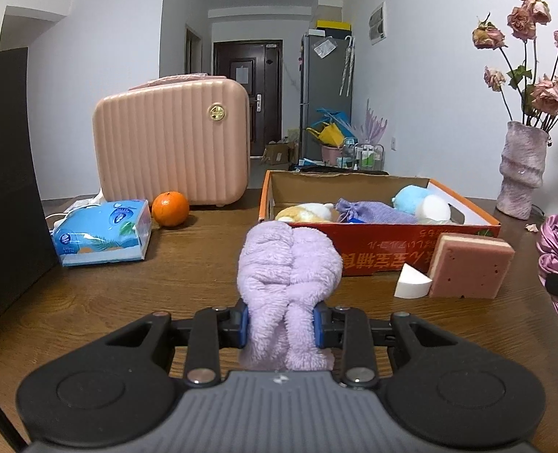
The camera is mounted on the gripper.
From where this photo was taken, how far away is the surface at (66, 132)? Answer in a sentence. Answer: The distance from the camera to the surface at (66, 132) is 229 centimeters.
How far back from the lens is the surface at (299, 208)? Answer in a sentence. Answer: From the lens, the surface at (299, 208) is about 34 centimeters away.
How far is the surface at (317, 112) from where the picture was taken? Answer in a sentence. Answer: Relative to the camera, the surface at (317, 112) sits at a depth of 270 centimeters.
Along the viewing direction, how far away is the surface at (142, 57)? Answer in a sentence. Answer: From where the picture was taken, the surface at (142, 57) is about 206 centimeters away.
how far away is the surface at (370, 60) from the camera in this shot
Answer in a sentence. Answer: From the viewpoint of this photo, the surface at (370, 60) is 205 centimeters away.
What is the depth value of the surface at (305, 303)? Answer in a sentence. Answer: The camera is separated from the surface at (305, 303) by 12 centimeters.
